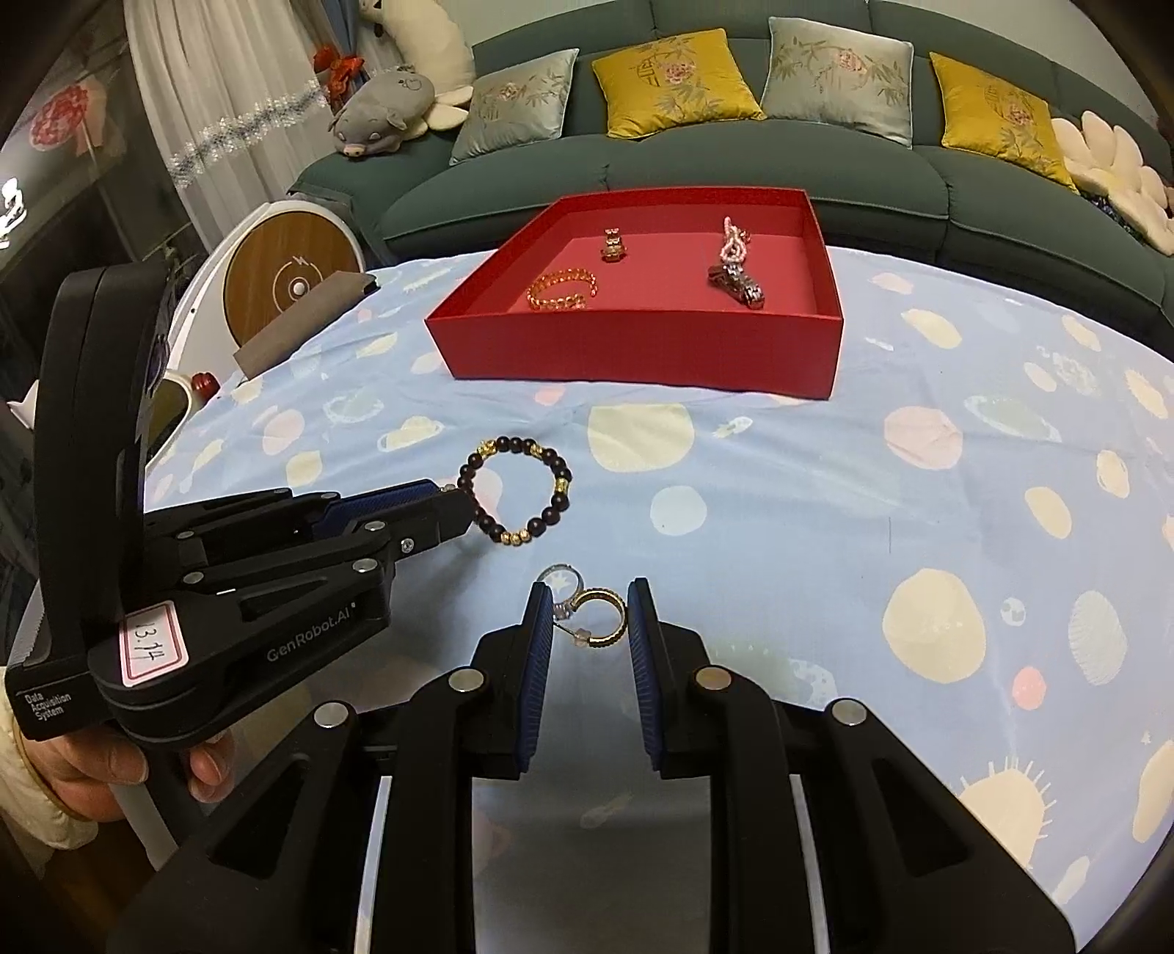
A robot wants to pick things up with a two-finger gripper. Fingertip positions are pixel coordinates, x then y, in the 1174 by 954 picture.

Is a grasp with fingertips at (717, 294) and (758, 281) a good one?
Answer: Yes

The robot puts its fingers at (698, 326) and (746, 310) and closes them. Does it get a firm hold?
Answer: No

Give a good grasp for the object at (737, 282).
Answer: [[717, 295], [759, 280]]

